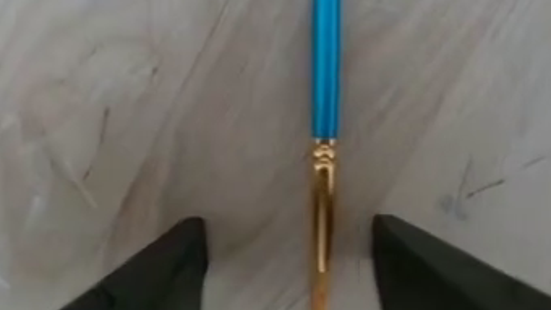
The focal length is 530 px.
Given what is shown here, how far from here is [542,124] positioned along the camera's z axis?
11.1 centimetres

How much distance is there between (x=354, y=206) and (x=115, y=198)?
4.9 cm

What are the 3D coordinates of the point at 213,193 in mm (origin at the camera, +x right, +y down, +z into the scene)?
(-13, 8, 108)

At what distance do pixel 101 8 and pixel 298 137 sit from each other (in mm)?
46

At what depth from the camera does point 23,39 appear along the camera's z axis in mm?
96

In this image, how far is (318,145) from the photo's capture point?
10.6cm

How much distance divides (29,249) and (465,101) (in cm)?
9.5

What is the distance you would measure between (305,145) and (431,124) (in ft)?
0.084

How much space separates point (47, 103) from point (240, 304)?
5.9cm

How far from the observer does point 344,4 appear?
0.329 ft

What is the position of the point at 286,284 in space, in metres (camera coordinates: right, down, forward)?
(0.002, 0.028, 0.115)

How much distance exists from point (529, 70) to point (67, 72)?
91mm

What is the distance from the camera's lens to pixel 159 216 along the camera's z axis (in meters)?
0.108

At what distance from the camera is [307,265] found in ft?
0.376

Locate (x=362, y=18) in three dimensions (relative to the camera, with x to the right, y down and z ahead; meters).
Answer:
(0.016, -0.026, 0.101)

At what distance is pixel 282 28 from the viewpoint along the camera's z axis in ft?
0.329

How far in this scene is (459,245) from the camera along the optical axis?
0.117m

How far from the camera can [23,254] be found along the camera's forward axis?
107 mm
